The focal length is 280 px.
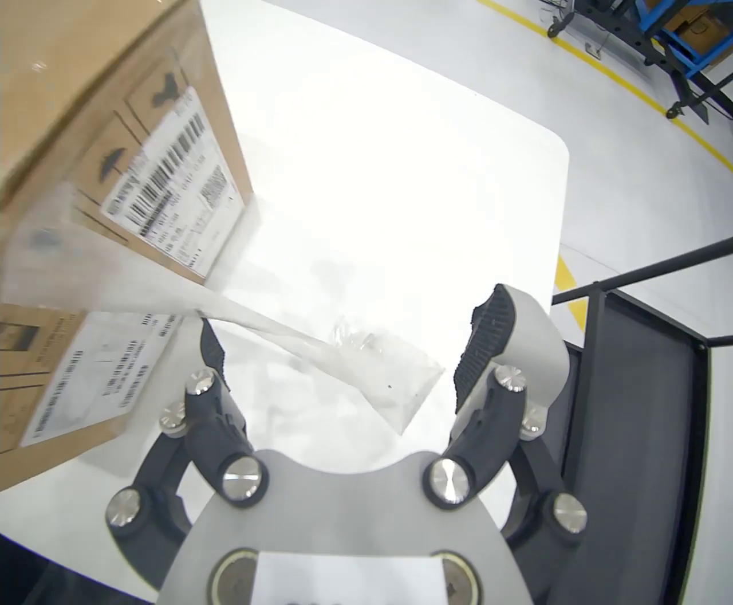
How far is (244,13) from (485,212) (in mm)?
369

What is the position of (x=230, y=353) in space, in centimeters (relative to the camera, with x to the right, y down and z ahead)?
(-10.2, 5.1, 23.2)

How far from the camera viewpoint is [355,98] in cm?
30.3

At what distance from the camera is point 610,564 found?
429 mm

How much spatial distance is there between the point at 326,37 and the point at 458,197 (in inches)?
9.95

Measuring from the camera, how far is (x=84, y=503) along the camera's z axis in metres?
0.192

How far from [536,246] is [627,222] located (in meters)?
1.428

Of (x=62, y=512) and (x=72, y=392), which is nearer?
(x=72, y=392)

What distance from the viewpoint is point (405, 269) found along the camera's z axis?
270 millimetres

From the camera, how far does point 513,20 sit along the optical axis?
142.3 centimetres

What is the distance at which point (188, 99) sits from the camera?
135 mm

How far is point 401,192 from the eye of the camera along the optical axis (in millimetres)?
287

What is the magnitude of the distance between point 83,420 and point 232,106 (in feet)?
0.981

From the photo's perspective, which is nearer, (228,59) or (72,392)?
(72,392)

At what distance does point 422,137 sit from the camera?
1.005ft

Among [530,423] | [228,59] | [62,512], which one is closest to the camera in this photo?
[530,423]

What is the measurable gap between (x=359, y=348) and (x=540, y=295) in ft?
0.690

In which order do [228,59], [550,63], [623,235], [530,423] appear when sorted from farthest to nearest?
[550,63], [623,235], [228,59], [530,423]

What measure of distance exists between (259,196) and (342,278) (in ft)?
0.370

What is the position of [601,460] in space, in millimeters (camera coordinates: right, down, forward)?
(478, 317, 470)

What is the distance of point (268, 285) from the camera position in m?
0.248

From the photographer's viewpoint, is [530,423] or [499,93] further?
[499,93]

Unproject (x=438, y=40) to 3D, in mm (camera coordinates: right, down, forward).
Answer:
(442, -1249, 1267)
